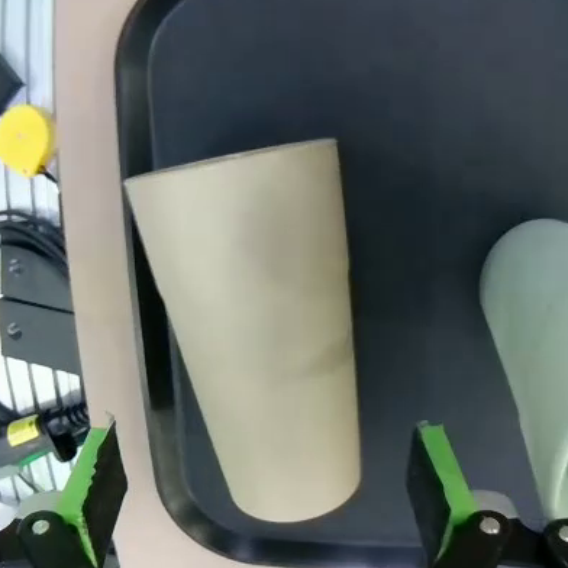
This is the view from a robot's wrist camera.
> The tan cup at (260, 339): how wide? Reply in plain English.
Roughly 69 mm.
